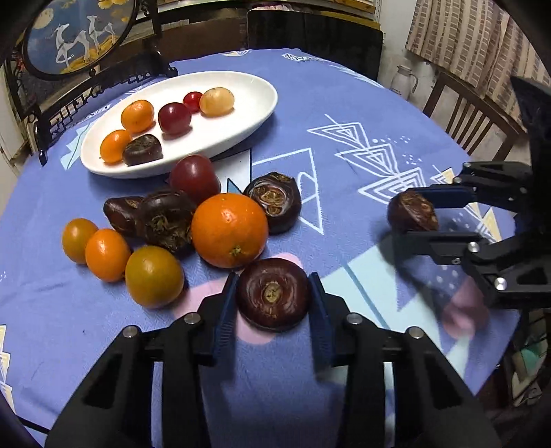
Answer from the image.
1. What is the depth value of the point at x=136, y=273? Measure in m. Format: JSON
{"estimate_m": 0.094}
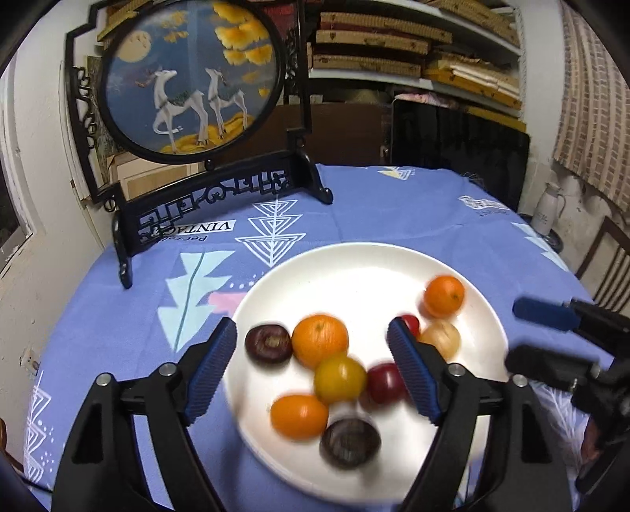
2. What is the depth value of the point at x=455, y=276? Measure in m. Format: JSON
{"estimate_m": 0.233}
